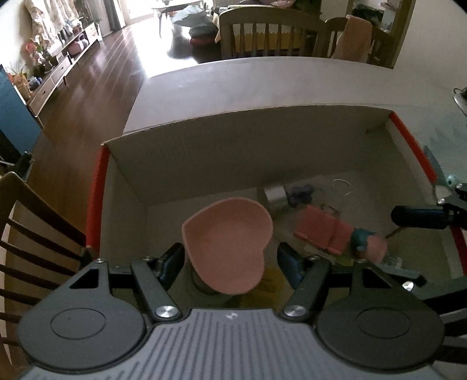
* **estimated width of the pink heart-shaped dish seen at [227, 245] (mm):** 64
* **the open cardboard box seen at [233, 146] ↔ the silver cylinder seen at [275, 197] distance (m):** 0.062
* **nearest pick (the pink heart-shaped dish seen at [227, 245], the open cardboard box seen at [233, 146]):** pink heart-shaped dish
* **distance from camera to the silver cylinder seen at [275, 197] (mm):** 205
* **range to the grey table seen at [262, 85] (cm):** 35.3
